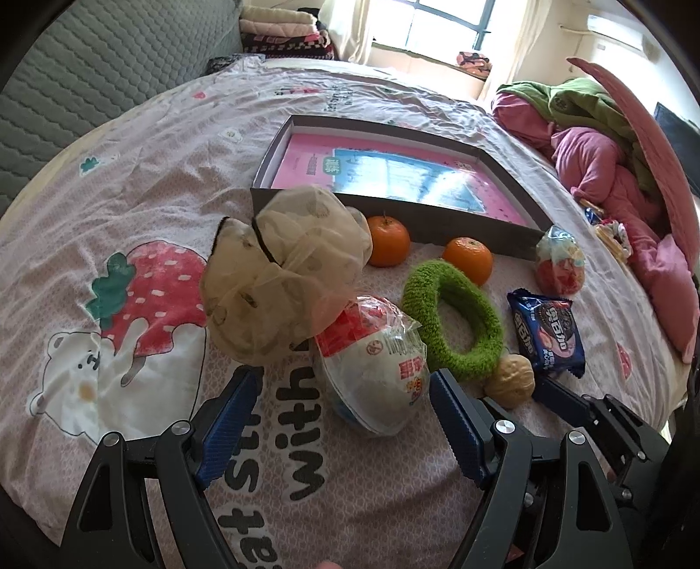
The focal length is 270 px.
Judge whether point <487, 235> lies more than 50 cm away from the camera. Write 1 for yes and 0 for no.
0

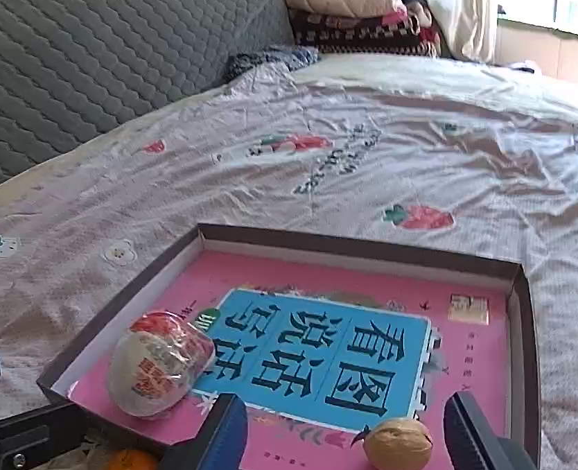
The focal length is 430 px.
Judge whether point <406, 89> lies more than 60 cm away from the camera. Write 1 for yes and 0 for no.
1

